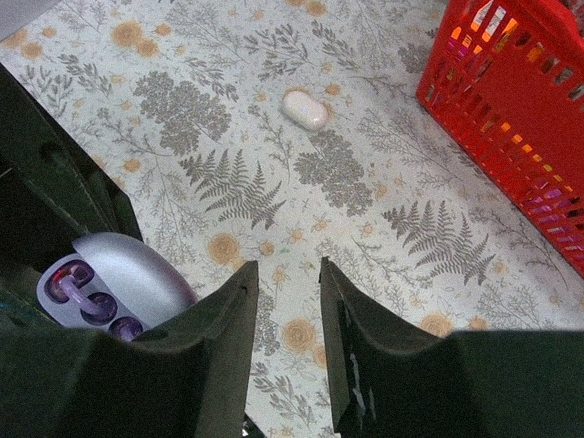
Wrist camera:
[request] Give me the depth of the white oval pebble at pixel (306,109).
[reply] 49.0 centimetres
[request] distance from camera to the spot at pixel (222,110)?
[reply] 51.2 centimetres
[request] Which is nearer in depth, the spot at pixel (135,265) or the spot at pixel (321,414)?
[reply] the spot at pixel (135,265)
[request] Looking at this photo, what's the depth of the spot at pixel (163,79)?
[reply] 52.2 centimetres
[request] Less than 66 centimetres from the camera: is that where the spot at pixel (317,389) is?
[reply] yes
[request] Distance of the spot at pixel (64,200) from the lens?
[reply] 14.1 centimetres
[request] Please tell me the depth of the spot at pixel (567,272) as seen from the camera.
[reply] 46.6 centimetres
